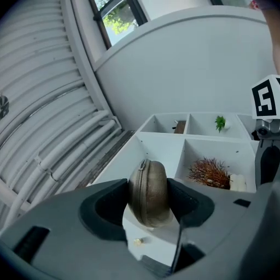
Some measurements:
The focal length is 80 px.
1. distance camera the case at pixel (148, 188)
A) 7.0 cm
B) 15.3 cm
A)
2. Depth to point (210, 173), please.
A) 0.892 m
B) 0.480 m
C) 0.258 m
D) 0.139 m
C)
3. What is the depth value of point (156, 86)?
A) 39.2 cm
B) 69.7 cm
B)
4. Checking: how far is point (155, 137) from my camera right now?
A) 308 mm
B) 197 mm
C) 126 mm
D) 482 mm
D)
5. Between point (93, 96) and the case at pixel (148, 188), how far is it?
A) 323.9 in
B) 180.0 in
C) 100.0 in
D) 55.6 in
D)
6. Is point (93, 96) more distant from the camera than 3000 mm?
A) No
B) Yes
A)
